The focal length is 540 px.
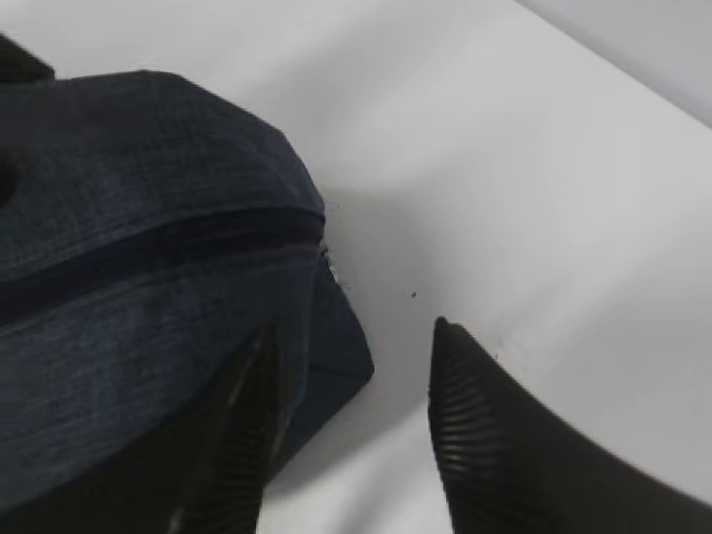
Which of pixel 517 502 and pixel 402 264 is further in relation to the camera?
pixel 402 264

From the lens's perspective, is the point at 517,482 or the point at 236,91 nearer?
the point at 517,482

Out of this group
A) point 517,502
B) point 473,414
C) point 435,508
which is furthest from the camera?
point 435,508

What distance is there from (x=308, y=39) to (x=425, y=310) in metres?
0.218

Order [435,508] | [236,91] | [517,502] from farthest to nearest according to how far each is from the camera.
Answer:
[236,91] → [435,508] → [517,502]

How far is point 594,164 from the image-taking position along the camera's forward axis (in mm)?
309

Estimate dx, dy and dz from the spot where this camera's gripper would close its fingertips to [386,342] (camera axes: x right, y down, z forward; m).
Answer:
(0.016, 0.026, 0.170)

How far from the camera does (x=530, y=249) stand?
296 mm

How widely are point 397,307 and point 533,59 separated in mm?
182

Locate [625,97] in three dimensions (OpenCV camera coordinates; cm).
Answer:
(15.6, -8.7, 32.2)

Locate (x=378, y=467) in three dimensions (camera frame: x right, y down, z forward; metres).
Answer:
(0.010, 0.108, 0.269)

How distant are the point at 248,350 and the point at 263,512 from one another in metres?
0.205

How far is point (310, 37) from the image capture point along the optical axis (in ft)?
1.282

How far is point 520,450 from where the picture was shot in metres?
0.073

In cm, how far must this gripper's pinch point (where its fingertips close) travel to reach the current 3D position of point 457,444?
3.1

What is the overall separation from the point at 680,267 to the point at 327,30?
0.271 metres

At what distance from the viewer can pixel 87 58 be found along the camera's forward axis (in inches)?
16.87

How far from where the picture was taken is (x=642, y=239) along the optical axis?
0.939 feet

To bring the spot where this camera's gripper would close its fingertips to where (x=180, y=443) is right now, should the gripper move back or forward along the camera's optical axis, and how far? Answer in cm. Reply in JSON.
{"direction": "back", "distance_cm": 4.6}

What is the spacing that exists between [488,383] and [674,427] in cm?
20.9

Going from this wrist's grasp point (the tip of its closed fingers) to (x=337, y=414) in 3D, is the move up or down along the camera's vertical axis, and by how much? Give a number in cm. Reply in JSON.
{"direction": "down", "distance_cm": 6.1}

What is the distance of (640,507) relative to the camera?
0.195 ft

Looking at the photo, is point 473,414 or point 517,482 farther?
point 473,414

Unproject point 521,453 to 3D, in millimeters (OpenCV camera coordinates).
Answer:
(21, 27, 73)

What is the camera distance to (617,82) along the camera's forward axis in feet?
1.073

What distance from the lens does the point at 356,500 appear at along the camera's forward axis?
26.6cm
